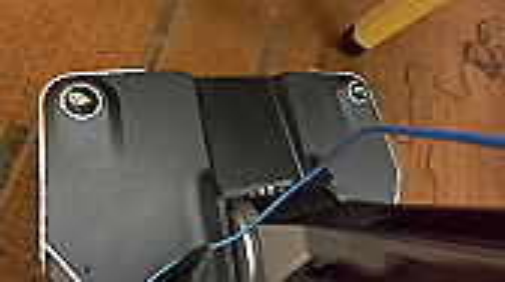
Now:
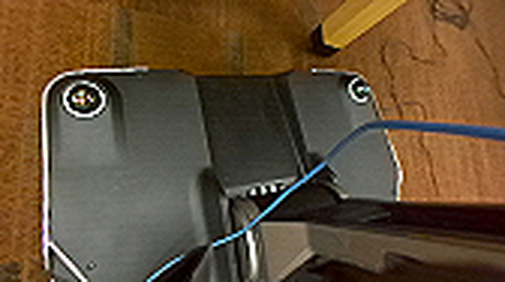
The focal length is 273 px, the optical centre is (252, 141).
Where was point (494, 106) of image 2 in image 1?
out of view
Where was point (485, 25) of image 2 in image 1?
out of view
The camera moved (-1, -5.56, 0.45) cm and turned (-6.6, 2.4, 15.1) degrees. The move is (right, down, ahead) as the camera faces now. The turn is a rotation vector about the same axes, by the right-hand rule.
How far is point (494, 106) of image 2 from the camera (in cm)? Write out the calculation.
Match in image 1: out of view, so can't triangulate
Depth by eye ≈ 140.1 cm
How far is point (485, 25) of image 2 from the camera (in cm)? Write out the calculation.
Match in image 1: out of view, so can't triangulate
Depth by eye ≈ 151.6 cm
